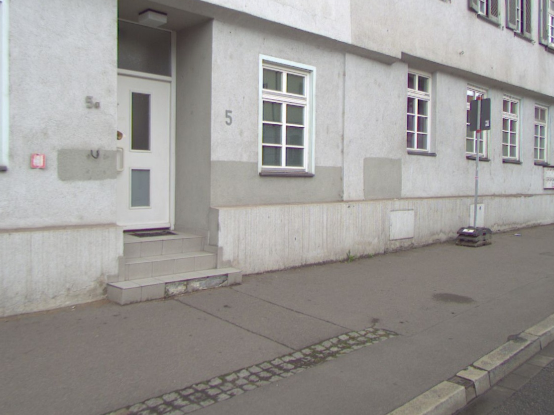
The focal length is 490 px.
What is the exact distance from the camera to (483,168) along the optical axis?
1211cm

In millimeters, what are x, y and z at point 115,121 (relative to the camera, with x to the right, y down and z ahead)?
(-1881, -964, 5576)

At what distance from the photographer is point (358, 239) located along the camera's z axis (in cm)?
850

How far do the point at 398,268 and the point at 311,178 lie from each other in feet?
6.08

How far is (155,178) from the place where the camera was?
23.0ft

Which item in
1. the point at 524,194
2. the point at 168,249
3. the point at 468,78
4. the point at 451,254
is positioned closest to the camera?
the point at 168,249

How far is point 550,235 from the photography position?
12.1 metres

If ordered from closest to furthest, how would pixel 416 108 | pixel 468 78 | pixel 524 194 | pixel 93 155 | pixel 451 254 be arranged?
pixel 93 155 → pixel 451 254 → pixel 416 108 → pixel 468 78 → pixel 524 194

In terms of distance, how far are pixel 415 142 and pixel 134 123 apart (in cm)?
599

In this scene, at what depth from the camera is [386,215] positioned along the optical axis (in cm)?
905

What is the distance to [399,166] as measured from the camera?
376 inches

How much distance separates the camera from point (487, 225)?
10564mm

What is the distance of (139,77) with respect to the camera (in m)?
6.76

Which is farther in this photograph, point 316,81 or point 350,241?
point 350,241

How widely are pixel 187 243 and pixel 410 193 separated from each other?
5.13m

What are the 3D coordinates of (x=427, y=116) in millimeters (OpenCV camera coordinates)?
(3159, -1862, 10666)

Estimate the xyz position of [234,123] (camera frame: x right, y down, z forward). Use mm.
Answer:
(-592, -1127, 6821)

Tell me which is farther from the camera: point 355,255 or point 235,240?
point 355,255

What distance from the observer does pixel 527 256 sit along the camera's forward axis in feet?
29.2

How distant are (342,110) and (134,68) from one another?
3527 millimetres

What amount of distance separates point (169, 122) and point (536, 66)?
10.7 m

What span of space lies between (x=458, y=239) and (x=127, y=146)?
23.3ft

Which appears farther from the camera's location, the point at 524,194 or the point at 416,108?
the point at 524,194
